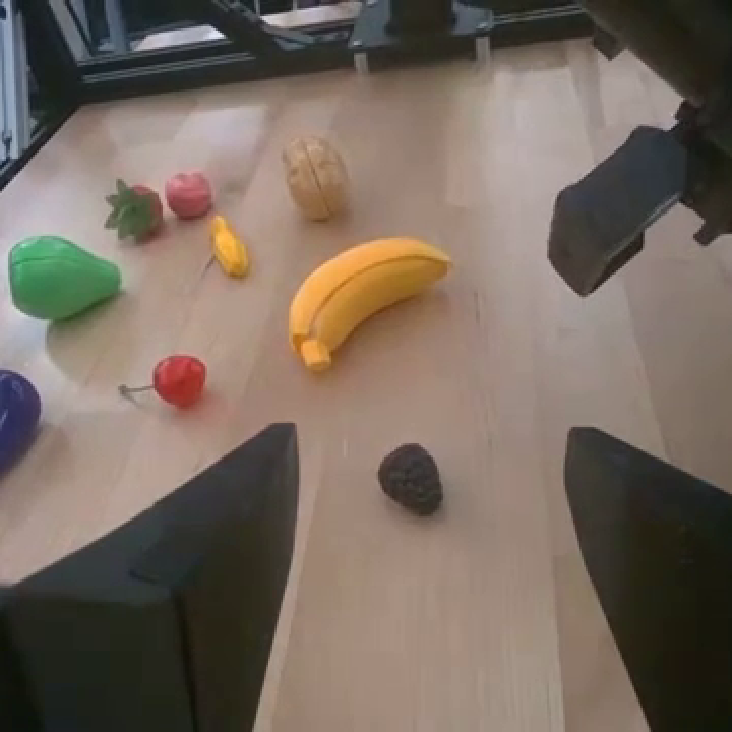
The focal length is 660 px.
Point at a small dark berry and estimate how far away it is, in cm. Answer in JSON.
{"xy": [407, 468], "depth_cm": 25.8}
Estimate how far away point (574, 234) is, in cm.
18.2
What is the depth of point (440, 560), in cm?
24.9
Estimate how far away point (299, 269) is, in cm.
39.6
